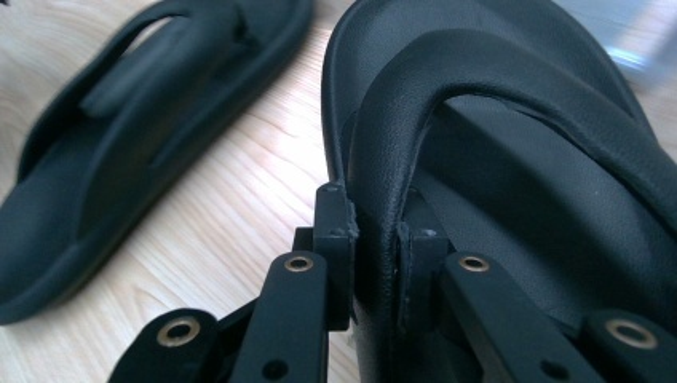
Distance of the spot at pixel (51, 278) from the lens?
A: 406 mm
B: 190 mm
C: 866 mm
B

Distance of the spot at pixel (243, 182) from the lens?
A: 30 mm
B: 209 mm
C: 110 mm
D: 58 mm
B

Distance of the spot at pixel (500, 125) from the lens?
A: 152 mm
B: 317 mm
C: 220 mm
A

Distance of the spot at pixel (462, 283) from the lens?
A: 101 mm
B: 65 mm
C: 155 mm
B

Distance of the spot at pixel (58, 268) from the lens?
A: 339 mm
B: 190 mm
B

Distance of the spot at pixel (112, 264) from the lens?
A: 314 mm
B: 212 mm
B

